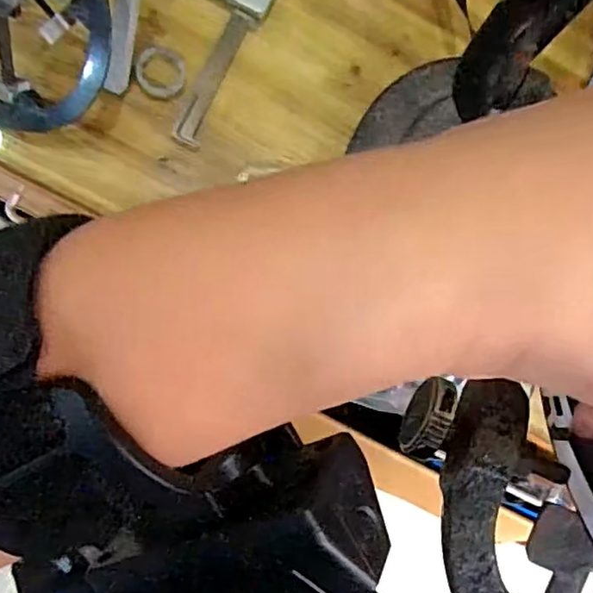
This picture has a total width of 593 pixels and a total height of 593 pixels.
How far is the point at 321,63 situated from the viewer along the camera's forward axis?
605mm

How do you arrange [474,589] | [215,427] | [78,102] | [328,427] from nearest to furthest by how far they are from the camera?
[215,427]
[328,427]
[474,589]
[78,102]

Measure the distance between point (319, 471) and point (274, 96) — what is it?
19.98 inches

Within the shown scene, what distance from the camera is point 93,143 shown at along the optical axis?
57.1 centimetres

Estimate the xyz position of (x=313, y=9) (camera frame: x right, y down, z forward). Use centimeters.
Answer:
(1.7, -26.9, 60.8)

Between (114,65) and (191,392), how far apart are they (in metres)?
0.505

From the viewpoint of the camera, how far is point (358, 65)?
61.1 centimetres

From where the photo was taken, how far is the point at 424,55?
2.017 ft

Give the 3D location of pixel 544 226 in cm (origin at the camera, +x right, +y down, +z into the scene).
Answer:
(4.7, -1.3, 11.4)

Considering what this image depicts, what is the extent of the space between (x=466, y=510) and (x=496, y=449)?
0.023 m

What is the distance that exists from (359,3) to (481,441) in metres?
0.531

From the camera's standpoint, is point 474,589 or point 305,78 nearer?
point 474,589

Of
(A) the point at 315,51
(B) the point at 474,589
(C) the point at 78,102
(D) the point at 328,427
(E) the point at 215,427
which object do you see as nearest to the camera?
(E) the point at 215,427

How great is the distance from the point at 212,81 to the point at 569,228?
0.516 metres

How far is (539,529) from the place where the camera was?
0.641 ft

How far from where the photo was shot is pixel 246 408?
4.47 inches

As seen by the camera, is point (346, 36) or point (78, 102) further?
point (346, 36)

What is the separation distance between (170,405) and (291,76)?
1.784 ft

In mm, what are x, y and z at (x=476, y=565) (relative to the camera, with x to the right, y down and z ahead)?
(60, 89, 191)

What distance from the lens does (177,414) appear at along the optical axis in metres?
0.104

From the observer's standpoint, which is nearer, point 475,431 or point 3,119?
point 475,431

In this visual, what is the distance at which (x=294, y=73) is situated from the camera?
599 mm

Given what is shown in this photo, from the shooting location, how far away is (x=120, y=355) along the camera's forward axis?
0.096 meters
